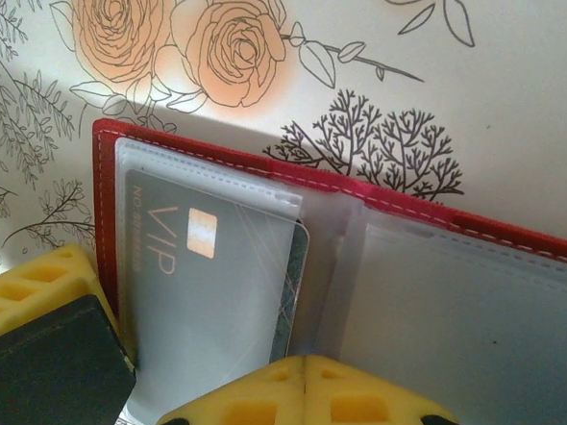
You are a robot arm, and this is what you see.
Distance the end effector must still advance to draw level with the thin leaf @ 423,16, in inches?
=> 0.5 in.
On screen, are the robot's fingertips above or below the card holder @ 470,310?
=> Below.
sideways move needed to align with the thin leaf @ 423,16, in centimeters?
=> Right: 2.3 cm.
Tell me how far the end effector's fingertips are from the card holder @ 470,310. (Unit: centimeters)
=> 4.3 cm.
